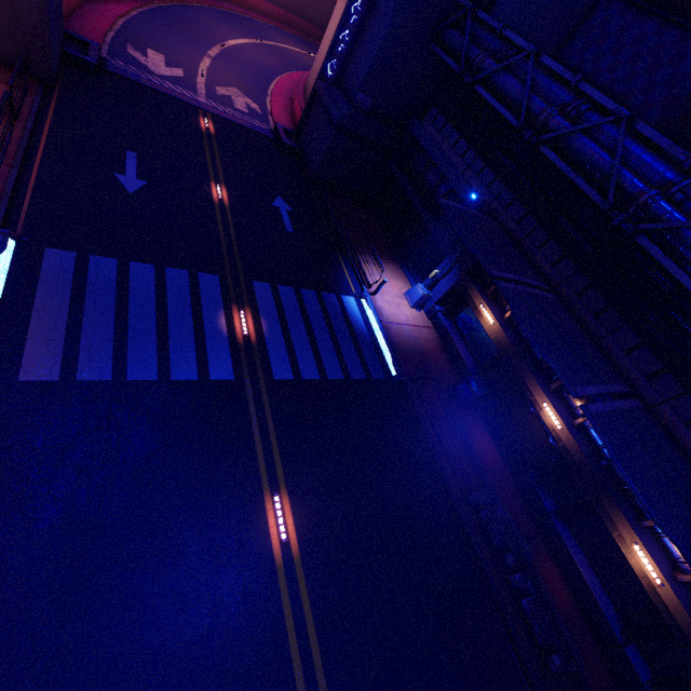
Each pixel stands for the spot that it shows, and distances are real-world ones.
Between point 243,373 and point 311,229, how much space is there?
1022 cm

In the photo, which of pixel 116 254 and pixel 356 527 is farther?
pixel 116 254

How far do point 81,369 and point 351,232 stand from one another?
47.0ft

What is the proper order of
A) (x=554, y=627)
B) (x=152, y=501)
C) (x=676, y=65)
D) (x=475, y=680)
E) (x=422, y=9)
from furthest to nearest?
(x=422, y=9) → (x=676, y=65) → (x=554, y=627) → (x=475, y=680) → (x=152, y=501)

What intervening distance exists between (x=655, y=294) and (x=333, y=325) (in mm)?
11129

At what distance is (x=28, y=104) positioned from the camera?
13.1 metres

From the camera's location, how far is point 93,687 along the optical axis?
5969 mm

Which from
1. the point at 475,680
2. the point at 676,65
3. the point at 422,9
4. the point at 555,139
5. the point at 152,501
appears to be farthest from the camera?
the point at 422,9

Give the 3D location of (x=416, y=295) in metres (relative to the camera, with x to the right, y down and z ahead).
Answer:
(3.73, -2.65, 18.20)

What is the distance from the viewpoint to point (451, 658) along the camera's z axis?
920 centimetres

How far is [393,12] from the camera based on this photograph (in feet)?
53.3

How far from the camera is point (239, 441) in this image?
9.76m

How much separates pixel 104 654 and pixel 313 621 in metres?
4.17

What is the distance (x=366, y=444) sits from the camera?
11.9 m

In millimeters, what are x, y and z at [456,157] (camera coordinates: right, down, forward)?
(5630, -9586, 17578)

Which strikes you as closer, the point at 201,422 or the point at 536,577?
the point at 201,422

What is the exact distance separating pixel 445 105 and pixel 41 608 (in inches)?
951

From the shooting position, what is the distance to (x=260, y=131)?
2219cm

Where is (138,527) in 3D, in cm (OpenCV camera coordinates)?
(-451, 397, 754)

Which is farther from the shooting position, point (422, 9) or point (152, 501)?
point (422, 9)

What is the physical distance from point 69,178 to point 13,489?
10.8 meters

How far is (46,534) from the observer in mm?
6770

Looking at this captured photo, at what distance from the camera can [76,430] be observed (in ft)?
26.2
